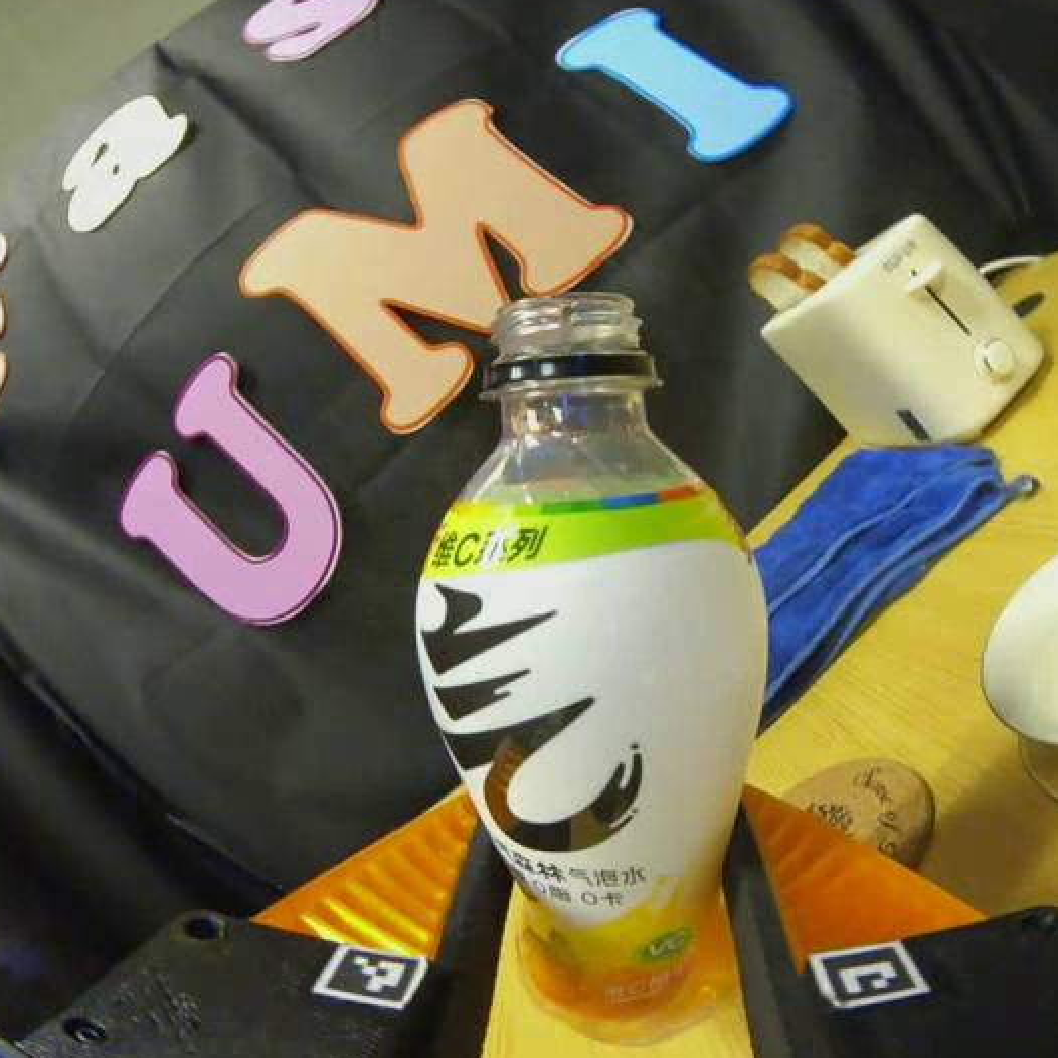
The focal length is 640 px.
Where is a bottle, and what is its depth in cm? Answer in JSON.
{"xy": [588, 594], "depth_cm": 8.5}
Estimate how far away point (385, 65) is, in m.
0.567
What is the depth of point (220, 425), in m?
0.606
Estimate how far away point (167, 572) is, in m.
0.612
